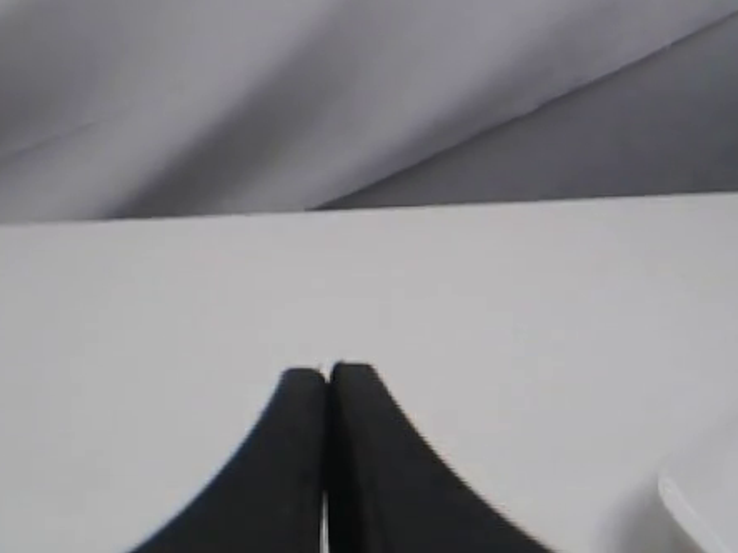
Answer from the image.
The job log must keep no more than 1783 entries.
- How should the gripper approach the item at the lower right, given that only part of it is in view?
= Move the camera to see the whole item before trying to grasp it.
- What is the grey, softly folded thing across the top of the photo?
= Draped fabric, like a curtain
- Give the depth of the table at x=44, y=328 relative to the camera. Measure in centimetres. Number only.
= 37.4
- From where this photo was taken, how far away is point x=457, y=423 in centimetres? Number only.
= 31.9
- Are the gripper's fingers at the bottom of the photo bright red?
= No, the fingers are black or very dark grey.
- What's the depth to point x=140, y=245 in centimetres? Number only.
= 45.0
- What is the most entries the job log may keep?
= 1783 entries
